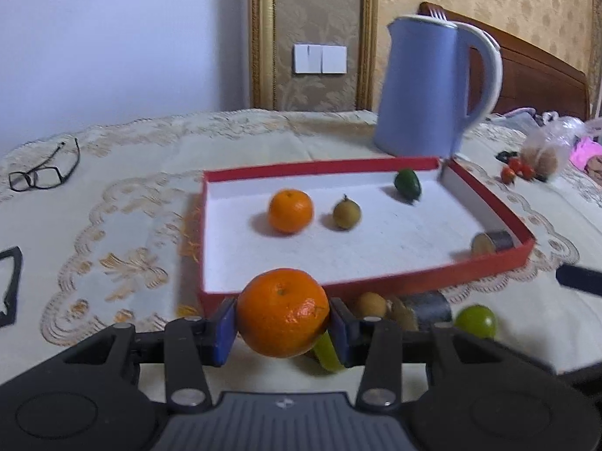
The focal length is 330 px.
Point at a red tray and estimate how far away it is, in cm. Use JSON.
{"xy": [415, 276], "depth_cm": 22.7}
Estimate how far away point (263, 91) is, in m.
0.892
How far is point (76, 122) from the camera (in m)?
0.831
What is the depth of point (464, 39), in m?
0.371
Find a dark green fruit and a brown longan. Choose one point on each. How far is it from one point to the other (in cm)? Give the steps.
Dark green fruit: pixel (407, 183), depth ≈ 36.1 cm
Brown longan: pixel (346, 213), depth ≈ 31.1 cm
Offset across the image ≈ 9.3 cm
Depth offset = 36.1 - 31.1 = 5.0 cm
Straight-line distance = √(offset across the image² + depth offset²) = √(9.3² + 5.0²) = 10.6 cm
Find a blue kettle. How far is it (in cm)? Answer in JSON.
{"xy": [437, 89], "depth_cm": 41.7}
